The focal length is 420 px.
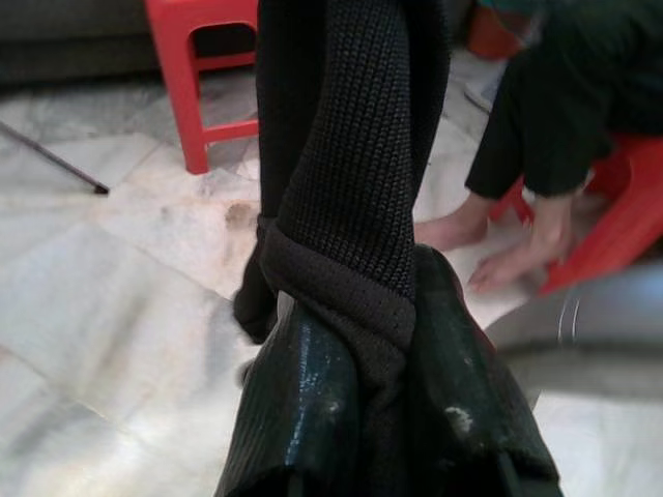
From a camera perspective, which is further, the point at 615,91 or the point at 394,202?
the point at 615,91

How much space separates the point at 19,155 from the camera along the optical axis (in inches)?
42.34

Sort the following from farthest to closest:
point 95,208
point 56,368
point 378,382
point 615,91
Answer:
point 95,208
point 56,368
point 615,91
point 378,382

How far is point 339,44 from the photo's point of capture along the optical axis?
2.44 inches

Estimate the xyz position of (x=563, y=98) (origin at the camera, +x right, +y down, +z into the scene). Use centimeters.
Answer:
(36.1, -23.4, 65.9)

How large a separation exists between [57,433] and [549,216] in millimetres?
973

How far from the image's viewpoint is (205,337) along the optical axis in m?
0.854

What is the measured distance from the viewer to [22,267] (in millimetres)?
914

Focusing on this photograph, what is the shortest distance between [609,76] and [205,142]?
2.677 feet

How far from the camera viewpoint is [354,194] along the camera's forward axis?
0.064 m

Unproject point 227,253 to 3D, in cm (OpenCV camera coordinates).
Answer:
(-24.4, 1.4, 95.8)

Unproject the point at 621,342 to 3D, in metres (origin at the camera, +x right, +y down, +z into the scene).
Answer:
(0.185, 0.062, 0.270)

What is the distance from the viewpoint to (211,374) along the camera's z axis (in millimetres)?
815

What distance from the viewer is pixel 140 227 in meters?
0.976

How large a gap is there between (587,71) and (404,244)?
0.721 meters

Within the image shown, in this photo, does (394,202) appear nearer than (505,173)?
Yes

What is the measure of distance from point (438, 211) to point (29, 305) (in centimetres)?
95.7

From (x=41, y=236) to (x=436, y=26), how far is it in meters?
1.116

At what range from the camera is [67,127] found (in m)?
1.133

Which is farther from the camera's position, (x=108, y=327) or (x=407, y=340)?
(x=108, y=327)

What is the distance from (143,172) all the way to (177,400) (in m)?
0.578

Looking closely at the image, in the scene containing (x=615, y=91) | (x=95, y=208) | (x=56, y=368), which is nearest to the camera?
(x=615, y=91)

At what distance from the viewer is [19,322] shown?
850 mm
